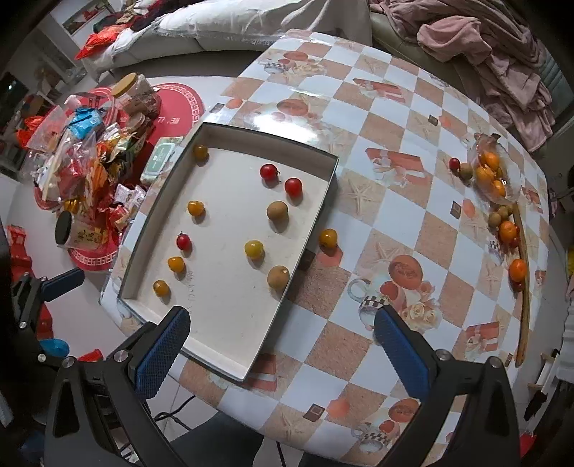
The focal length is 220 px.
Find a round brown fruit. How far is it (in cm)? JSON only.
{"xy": [160, 287], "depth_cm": 25.4}
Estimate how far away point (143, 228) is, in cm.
26.0
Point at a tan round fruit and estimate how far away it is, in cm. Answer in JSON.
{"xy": [278, 278], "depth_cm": 24.1}
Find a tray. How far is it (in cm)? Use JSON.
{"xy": [232, 305], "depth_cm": 26.0}
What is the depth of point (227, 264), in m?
0.269
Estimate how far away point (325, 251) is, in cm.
26.6
